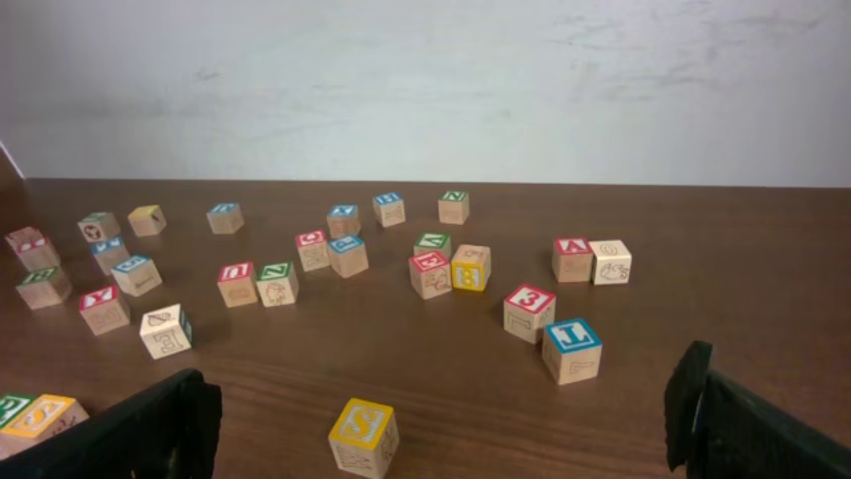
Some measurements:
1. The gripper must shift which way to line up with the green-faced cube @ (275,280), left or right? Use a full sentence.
With the gripper as reference, the green-faced cube @ (275,280) sits to the left.
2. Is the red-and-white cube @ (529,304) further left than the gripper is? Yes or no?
no
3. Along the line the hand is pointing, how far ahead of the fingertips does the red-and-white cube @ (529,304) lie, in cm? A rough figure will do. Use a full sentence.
The axial distance from the jaws to the red-and-white cube @ (529,304) is 21 centimetres.
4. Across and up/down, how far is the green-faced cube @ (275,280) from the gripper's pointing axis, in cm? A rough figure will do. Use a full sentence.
To line the gripper up with the green-faced cube @ (275,280) in its own frame, it should move 14 centimetres left and 13 centimetres down.
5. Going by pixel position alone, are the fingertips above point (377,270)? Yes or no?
No.
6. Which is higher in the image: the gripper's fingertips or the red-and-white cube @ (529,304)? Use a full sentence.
In the image, the red-and-white cube @ (529,304) appears higher than the gripper's fingertips.
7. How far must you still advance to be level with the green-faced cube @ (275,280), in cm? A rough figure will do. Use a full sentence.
The forward offset of the green-faced cube @ (275,280) from the gripper's fingertips along the gripper's axis is 28 centimetres.
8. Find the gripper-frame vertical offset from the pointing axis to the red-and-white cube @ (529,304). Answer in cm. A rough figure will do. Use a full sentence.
The up/down offset of the red-and-white cube @ (529,304) from the tool axis, in the end effector's frame, is 12 centimetres down.
